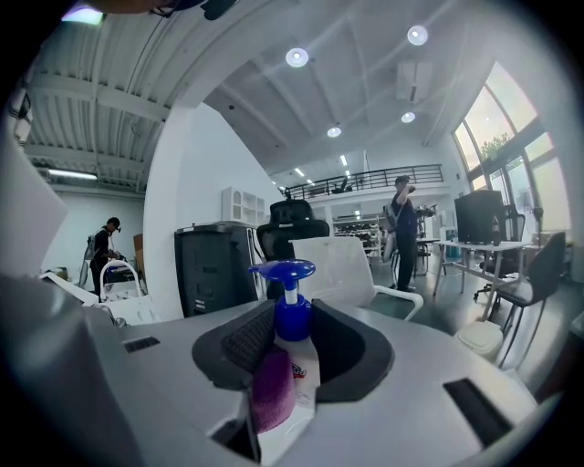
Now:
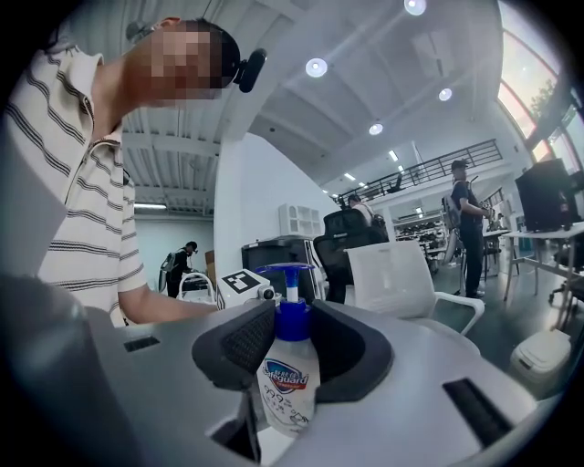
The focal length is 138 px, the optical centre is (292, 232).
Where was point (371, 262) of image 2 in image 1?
[316, 254]
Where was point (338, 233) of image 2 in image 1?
[284, 224]
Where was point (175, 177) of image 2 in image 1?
[113, 142]
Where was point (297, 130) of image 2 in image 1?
[257, 115]
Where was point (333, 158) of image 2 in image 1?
[287, 150]
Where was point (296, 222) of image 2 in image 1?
[239, 208]
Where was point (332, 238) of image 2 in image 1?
[277, 228]
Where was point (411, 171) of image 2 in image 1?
[357, 177]
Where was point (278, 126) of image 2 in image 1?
[239, 105]
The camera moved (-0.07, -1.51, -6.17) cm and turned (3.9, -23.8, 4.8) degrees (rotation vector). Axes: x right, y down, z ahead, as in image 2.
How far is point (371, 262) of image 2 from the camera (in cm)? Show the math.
Match in image 1: (316, 254)
Lens distortion: too large to triangulate
Depth: about 68.8 cm
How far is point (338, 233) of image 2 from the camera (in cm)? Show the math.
Match in image 1: (284, 224)
Lens distortion: small
With the camera's turn undone = (284, 224) rotated by (-3.9, 23.8, -4.8) degrees = (343, 232)
Disparity in x = 343 - 338 = 5 px, too small to triangulate
Depth: about 88.0 cm
